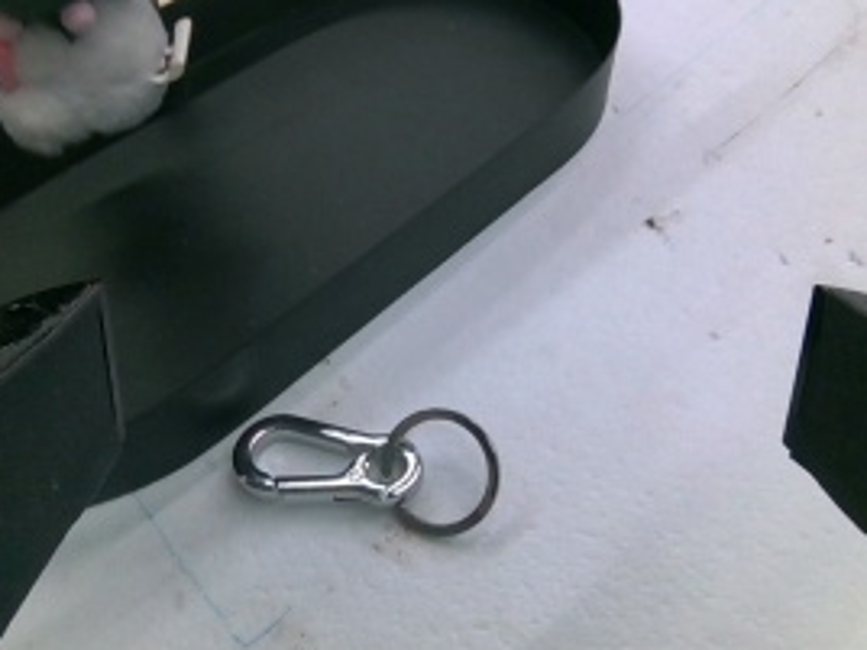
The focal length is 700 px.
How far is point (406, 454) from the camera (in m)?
0.177
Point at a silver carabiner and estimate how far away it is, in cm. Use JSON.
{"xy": [380, 476], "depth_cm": 17.5}
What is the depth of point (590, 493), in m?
0.173
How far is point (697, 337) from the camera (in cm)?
19.8
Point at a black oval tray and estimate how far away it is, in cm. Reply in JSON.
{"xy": [389, 95], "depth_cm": 27.8}
